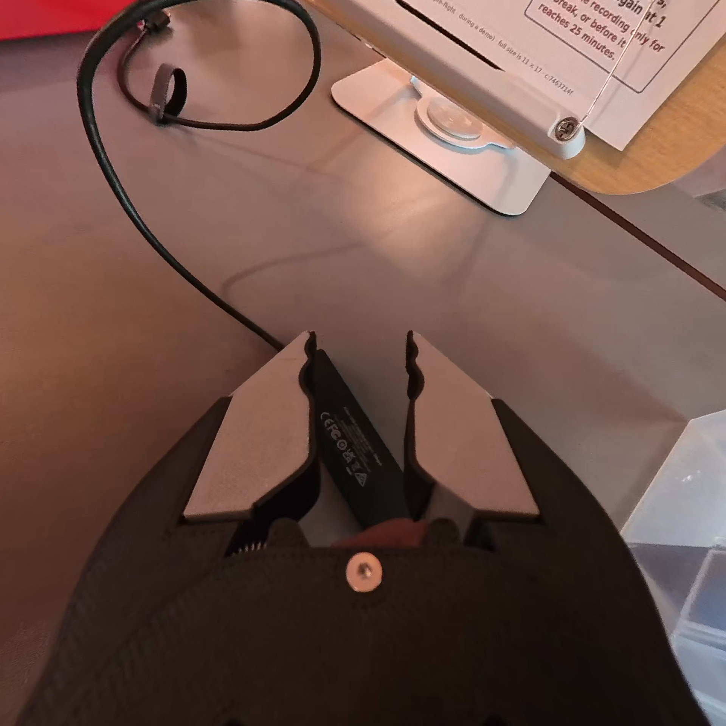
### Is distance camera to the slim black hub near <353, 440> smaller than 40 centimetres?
Yes.

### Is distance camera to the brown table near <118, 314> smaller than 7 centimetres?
No.

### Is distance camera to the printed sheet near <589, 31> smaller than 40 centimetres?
Yes.

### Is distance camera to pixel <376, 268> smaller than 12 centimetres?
No.

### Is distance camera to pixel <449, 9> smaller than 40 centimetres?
Yes.

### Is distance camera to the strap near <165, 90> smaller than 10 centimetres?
No.

